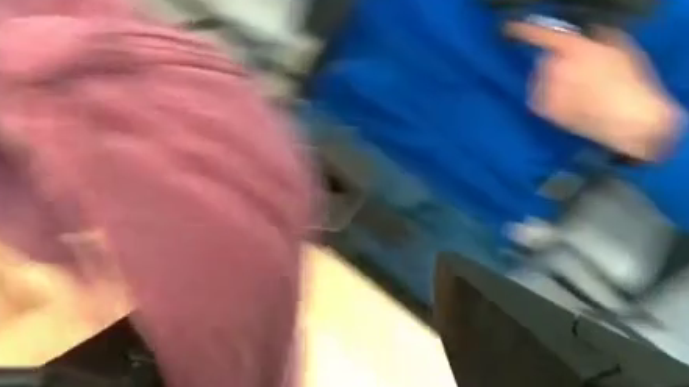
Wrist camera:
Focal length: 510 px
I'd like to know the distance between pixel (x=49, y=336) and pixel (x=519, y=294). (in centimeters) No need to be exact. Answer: They're about 20 cm apart.
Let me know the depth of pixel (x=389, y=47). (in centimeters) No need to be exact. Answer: Roughly 69 cm from the viewpoint.
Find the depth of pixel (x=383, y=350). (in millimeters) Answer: That's 286 mm.
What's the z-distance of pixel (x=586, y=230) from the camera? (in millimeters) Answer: Estimated at 642 mm.
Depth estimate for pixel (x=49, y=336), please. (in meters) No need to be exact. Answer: 0.21 m, roughly.
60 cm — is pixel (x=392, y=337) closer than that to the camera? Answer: Yes.
